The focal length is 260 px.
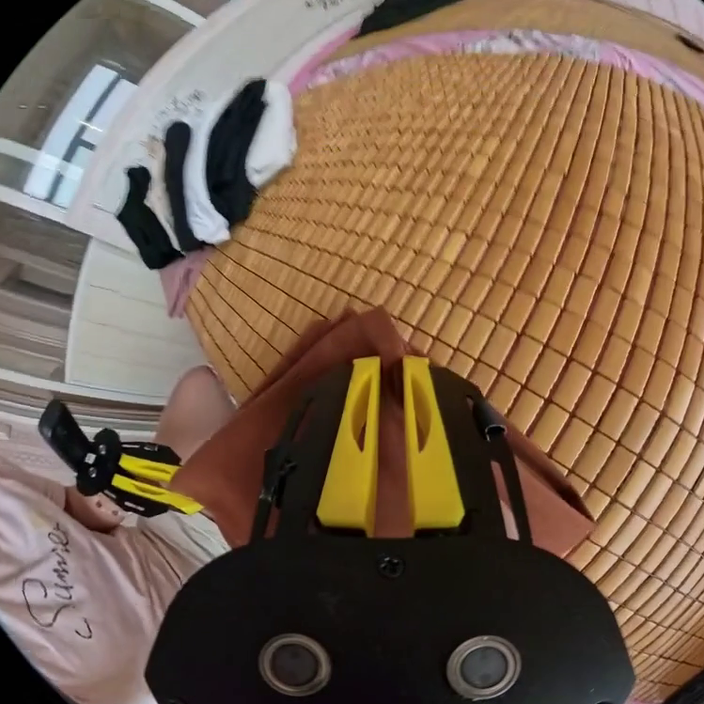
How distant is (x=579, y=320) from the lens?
179 mm

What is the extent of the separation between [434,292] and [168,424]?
0.564 metres

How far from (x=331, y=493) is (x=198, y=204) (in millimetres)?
654

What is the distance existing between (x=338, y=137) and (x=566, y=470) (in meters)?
0.655

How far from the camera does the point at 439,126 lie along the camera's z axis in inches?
12.23

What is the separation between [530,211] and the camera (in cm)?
22.1

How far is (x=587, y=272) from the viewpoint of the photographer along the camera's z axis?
0.179m

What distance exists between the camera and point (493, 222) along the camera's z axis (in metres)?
0.246

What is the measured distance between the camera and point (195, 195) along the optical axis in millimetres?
479

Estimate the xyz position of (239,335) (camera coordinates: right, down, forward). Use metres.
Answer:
(-0.216, -0.033, 0.486)

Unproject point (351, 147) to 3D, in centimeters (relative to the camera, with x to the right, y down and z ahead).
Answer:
(-1.5, -38.6, 41.6)

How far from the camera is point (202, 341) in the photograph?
590 mm

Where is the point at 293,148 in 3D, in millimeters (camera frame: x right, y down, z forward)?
(-157, -486, 528)

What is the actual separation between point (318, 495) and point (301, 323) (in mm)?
336

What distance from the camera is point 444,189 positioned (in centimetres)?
28.9

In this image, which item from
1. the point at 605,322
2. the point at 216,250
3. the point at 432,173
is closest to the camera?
the point at 605,322

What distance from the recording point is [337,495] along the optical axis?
0.064 meters

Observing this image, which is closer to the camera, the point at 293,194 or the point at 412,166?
the point at 412,166

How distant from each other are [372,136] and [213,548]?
795 millimetres

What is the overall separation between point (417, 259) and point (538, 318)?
0.151 meters

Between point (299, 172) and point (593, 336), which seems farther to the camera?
point (299, 172)

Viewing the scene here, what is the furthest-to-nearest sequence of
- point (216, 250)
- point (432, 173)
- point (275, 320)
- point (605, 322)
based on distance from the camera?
point (216, 250) → point (275, 320) → point (432, 173) → point (605, 322)

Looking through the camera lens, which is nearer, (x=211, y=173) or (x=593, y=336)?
(x=593, y=336)
